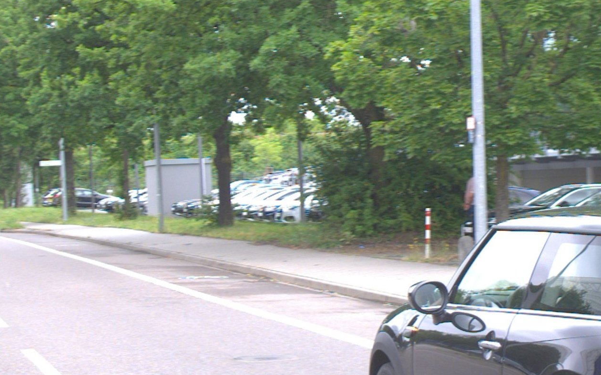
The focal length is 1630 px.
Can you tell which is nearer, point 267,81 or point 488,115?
point 488,115

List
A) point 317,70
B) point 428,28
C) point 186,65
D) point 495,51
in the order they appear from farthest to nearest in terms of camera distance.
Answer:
1. point 186,65
2. point 317,70
3. point 428,28
4. point 495,51

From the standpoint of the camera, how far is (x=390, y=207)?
37.9 meters

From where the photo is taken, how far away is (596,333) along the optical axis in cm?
649

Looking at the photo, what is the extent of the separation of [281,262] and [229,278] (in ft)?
8.48

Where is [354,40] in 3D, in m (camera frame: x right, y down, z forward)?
(1.08, -2.91, 32.54)

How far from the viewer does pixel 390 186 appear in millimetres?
37900

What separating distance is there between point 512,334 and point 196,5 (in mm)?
31159

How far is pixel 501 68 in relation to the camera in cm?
2705

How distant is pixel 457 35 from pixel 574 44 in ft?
16.9

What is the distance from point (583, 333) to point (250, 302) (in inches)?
676

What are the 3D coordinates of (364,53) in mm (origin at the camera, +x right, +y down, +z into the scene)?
(1196, -2476, 30399)

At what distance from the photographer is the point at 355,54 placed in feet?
98.9

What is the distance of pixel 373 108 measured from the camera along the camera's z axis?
32.7 meters

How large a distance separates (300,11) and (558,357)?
3171cm

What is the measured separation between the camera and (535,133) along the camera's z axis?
27.2 m

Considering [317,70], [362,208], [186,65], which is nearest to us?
[317,70]

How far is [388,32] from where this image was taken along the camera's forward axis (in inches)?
1074

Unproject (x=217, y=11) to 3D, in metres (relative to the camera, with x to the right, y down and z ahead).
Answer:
(-2.04, -4.26, 39.77)

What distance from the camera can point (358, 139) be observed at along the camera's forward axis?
37.5 metres

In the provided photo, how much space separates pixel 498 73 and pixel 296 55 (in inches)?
378

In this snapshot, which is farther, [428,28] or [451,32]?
[428,28]
